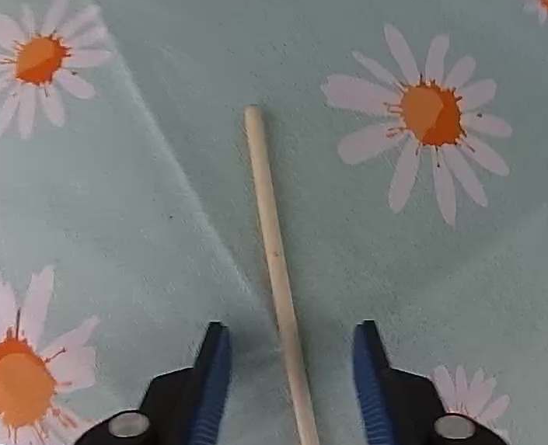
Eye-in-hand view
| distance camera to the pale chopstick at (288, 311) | 13.2 cm |
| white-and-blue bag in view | No |
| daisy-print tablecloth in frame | Yes |
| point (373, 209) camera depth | 14.1 cm |
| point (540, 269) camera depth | 14.2 cm |
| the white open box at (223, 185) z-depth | White open box not found |
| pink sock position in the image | Pink sock not found |
